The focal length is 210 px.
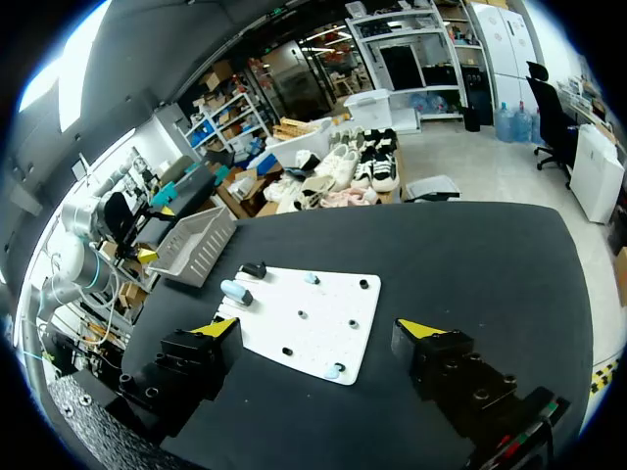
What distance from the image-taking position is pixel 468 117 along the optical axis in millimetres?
1698

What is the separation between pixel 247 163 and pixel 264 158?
1.316 m

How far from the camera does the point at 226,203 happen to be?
1.544 meters

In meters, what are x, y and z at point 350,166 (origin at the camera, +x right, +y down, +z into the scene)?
(0.154, -0.379, 0.931)

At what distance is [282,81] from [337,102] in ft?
5.697

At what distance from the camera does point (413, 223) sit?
335 millimetres

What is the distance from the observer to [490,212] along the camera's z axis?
273 millimetres

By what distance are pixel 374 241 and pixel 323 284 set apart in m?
0.115

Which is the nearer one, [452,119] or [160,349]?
[160,349]

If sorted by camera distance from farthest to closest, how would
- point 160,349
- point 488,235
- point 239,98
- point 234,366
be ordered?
point 239,98
point 160,349
point 234,366
point 488,235

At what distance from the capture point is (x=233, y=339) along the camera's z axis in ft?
0.293

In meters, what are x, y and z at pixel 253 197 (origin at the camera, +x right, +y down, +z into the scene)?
(-0.598, -0.450, 1.811)

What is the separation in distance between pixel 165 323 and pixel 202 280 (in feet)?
0.619

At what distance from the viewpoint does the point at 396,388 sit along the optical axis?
187 millimetres

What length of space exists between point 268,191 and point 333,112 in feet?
12.076

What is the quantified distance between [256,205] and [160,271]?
142.5 centimetres

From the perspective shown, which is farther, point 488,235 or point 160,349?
point 160,349

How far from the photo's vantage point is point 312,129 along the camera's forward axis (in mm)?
1162

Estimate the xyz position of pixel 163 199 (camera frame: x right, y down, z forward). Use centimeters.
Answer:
(-162.5, -49.0, 168.7)

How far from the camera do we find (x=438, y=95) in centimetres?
185.0

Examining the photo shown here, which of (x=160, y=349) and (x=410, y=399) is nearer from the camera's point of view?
(x=410, y=399)

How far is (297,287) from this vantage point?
0.336m

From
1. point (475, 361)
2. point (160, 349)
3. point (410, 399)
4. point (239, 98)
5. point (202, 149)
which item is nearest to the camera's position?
point (475, 361)
